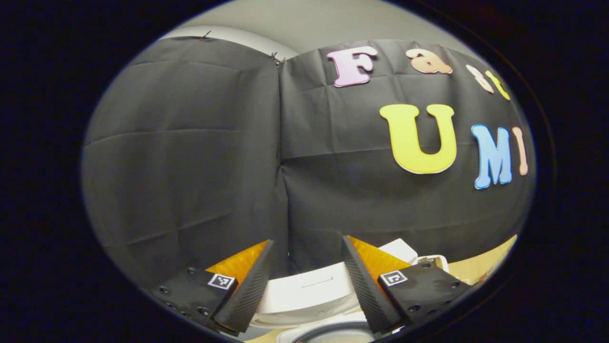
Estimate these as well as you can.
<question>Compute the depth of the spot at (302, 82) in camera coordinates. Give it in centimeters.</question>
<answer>75.8</answer>
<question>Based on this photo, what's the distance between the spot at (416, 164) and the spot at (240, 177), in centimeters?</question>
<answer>73.7</answer>
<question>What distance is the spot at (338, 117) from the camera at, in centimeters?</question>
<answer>64.9</answer>
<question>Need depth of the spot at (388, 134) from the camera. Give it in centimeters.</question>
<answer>53.4</answer>
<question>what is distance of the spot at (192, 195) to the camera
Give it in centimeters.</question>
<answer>45.2</answer>
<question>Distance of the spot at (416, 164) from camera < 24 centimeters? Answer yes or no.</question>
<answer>no</answer>
